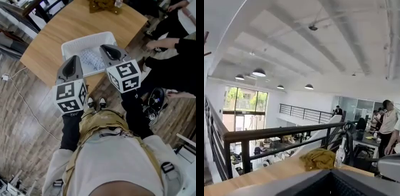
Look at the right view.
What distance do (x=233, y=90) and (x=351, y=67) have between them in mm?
7308

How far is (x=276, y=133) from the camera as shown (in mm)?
986

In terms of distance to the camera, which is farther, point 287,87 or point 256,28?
point 287,87

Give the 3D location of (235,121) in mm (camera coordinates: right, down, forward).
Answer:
(-4660, 1438, 7045)

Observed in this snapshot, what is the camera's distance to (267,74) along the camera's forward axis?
7.358m

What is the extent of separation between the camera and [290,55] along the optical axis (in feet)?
16.841

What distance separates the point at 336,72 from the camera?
6.222 metres

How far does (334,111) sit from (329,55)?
3.114 m

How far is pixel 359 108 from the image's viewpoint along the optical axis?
5.384m

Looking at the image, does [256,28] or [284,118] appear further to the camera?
[284,118]

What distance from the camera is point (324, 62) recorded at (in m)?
5.650

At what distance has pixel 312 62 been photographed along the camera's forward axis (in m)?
6.125

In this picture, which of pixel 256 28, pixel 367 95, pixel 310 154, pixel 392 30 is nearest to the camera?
pixel 310 154

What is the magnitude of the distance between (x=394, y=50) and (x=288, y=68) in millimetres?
5328

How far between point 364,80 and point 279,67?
5045 mm

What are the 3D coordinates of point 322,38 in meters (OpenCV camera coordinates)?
(0.657, -2.200, 3.722)

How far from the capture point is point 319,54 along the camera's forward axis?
4.925m

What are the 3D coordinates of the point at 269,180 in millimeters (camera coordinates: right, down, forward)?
(-255, 542, 615)

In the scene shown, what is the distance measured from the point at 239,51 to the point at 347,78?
576.2cm

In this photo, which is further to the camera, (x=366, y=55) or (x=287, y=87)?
(x=287, y=87)

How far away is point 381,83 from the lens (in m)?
4.699

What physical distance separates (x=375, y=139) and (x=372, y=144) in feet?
0.829

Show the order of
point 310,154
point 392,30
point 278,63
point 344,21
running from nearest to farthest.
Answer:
point 310,154 < point 392,30 < point 344,21 < point 278,63
